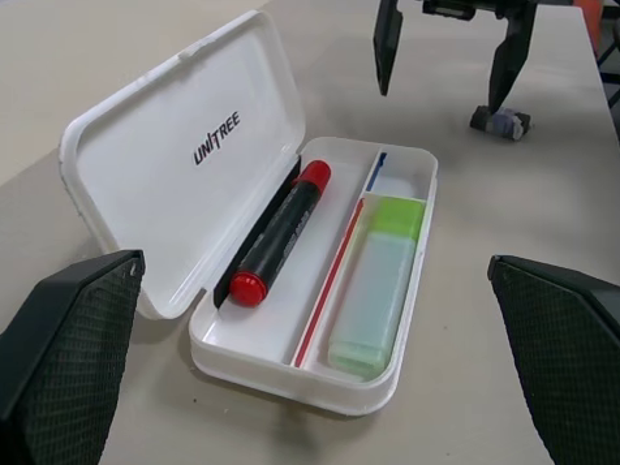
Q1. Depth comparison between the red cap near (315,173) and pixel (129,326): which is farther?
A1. the red cap near (315,173)

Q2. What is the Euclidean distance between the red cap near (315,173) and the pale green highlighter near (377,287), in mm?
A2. ~93 millimetres

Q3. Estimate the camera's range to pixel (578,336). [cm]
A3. ~7.6 centimetres

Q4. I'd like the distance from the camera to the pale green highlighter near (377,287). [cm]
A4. ~22.9 centimetres

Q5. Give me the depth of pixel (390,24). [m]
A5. ~0.330 metres

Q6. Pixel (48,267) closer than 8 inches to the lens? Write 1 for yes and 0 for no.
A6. 0

